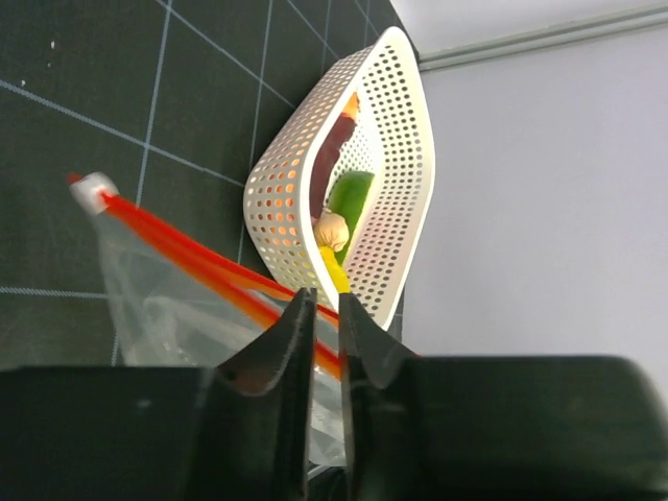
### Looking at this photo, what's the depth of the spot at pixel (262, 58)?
39.7 cm

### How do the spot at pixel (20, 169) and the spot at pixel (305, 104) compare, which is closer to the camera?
The spot at pixel (20, 169)

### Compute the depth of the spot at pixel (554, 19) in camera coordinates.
73.4 cm

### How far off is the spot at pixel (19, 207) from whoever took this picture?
22.1 cm

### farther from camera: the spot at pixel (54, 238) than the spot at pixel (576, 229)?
No

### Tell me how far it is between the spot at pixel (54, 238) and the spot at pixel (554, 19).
85.7 cm

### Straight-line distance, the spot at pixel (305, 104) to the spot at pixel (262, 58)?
5.9 cm

